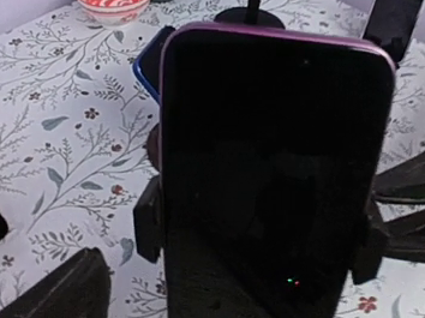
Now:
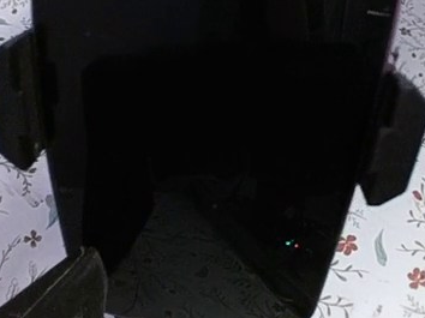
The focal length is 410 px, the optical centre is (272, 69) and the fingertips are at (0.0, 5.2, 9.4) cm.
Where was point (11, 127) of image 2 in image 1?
[149, 239]
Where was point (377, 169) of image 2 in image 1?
[358, 266]
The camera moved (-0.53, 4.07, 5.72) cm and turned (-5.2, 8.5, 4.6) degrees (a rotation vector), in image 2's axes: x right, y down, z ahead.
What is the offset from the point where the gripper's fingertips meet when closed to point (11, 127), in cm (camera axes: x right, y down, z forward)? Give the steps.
Same point in image 1: (149, 239)
Lens distortion: too large to triangulate
Depth ≈ 7.7 cm
Right of the camera ≈ -5.7 cm
Down from the camera ≈ 1.3 cm
From the fingertips = (right, down, depth) - fingertips = (-5.7, 1.3, 7.7) - (0.0, 5.2, 9.4) = (-5.7, -3.9, -1.7) cm
Between the fingers? no
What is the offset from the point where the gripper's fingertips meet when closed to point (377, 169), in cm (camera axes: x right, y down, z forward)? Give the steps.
Same point in image 1: (358, 266)
Lens distortion: too large to triangulate
Depth ≈ 9.6 cm
Right of the camera ≈ 2.6 cm
Down from the camera ≈ 2.5 cm
From the fingertips = (right, down, depth) - fingertips = (2.6, 2.5, 9.6) - (0.0, 5.2, 9.4) = (2.6, -2.7, 0.2) cm
Between the fingers? no
